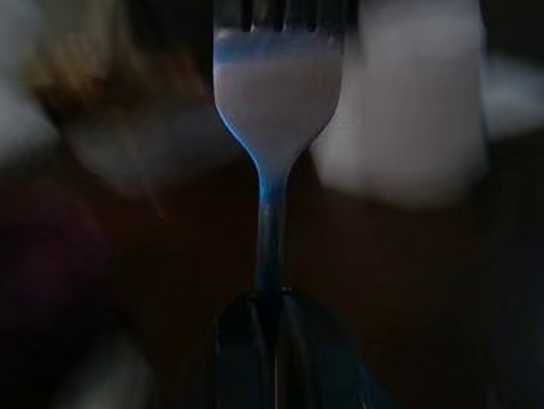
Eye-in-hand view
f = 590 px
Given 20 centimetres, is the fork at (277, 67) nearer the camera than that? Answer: Yes
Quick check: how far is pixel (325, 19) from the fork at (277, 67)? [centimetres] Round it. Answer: I'd say 1 centimetre.
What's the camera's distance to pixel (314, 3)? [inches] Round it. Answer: The camera is 4 inches from pixel (314, 3).
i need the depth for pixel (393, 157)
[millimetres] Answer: Looks like 421 millimetres.
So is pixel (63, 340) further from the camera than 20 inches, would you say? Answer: No
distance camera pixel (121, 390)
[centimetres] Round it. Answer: Pixel (121, 390) sits about 25 centimetres away.
